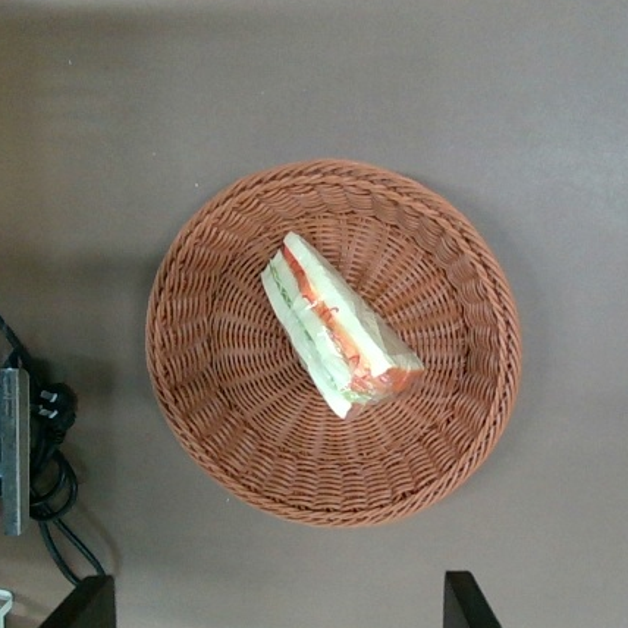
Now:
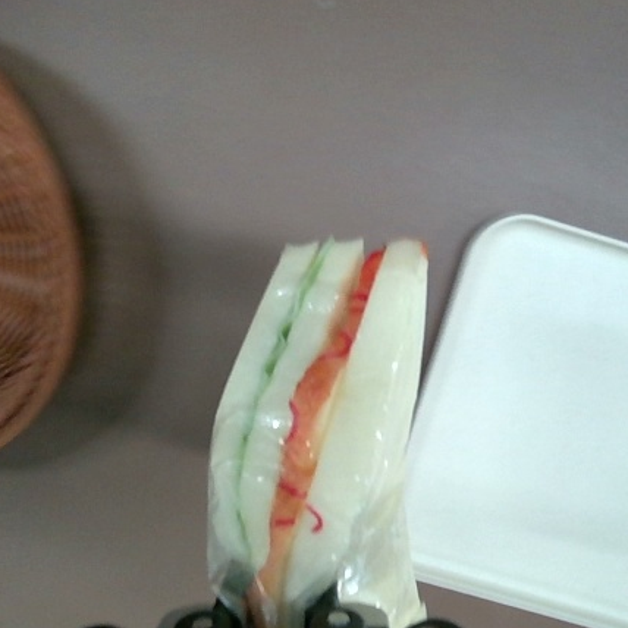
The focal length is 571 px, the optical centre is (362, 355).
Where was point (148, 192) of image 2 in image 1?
[532, 260]
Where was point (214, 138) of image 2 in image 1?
[586, 206]
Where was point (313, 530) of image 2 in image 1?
out of view
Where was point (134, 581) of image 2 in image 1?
[533, 576]
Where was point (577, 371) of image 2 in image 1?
out of view
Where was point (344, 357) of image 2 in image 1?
out of view
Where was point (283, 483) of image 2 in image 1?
out of view
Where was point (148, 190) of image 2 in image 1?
[532, 258]
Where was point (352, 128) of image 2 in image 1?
out of view
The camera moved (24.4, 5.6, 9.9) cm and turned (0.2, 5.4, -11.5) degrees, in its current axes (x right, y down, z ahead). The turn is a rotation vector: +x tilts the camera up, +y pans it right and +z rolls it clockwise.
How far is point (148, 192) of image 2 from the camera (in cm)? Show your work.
Match in image 1: (532, 260)
Lens distortion: small
With the camera's turn undone = (532, 260) rotated by (-0.2, -5.4, 11.5) degrees = (490, 294)
Disparity in x = 490 - 148 = 342 px
Pixels from centre = 490 - 362 = 128 px
Depth = (focal length * move right - pixels from centre * move ahead) / disparity = (571 * 24.4 - 128 * 9.9) / 342 = (13932.4 - 1267.2) / 342 = 12665.2 / 342 = 37.0 cm
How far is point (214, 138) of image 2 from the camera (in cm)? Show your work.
Match in image 1: (586, 206)
Lens distortion: small
With the camera's turn undone = (586, 206) rotated by (-0.2, -5.4, 11.5) degrees = (550, 254)
Disparity in x = 550 - 214 = 336 px
Pixels from centre = 550 - 362 = 188 px
Depth = (focal length * move right - pixels from centre * move ahead) / disparity = (571 * 24.4 - 188 * 9.9) / 336 = (13932.4 - 1861.2) / 336 = 12071.2 / 336 = 35.9 cm
